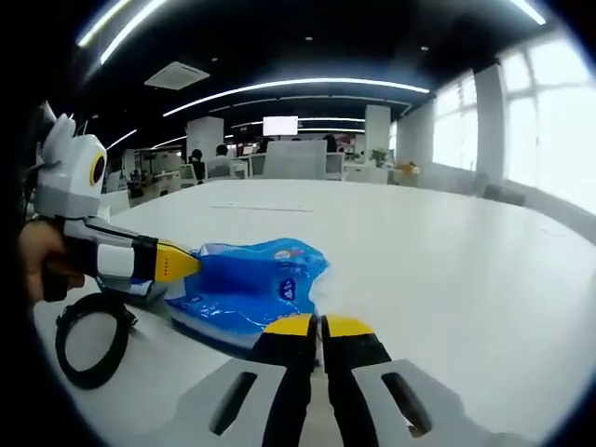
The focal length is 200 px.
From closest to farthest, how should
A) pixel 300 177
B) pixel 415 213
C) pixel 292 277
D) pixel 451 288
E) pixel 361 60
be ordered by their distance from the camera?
pixel 292 277, pixel 451 288, pixel 415 213, pixel 300 177, pixel 361 60

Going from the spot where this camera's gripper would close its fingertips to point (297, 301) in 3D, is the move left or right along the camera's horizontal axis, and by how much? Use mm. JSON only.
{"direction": "left", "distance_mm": 24}

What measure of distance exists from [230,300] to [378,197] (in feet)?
1.79

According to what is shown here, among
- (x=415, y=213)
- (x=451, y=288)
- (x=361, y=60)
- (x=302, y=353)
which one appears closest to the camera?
(x=302, y=353)

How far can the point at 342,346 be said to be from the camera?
0.248ft

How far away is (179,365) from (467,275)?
0.32 metres

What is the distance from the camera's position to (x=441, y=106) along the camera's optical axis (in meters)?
2.57

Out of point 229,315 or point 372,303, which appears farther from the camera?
point 372,303

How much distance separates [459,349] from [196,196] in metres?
0.91

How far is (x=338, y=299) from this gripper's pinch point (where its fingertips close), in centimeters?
5.4

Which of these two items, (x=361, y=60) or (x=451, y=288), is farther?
(x=361, y=60)

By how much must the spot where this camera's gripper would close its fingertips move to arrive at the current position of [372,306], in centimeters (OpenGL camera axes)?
(4.2, -1.9, -3.8)

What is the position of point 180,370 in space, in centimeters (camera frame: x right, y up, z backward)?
(-9.9, -10.6, -8.9)

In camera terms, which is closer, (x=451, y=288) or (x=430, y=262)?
(x=451, y=288)

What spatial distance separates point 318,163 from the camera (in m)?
1.29

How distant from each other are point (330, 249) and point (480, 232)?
0.34 meters

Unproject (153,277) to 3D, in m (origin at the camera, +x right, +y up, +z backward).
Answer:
(-0.140, -0.044, -0.124)

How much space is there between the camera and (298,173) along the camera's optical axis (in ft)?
4.32

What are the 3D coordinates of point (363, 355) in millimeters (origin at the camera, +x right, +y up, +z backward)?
(20, -53, -67)

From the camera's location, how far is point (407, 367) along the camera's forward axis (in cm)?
5.3

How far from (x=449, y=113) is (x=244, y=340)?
385.1cm

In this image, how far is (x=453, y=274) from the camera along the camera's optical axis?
19.8 cm

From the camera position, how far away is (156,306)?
0.14 meters

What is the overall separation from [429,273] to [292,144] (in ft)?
4.31

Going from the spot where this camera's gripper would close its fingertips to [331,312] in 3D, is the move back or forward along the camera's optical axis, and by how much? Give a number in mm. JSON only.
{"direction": "forward", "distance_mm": 35}

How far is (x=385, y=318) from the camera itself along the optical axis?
151mm

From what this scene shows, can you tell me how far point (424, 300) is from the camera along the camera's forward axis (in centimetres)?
16.5
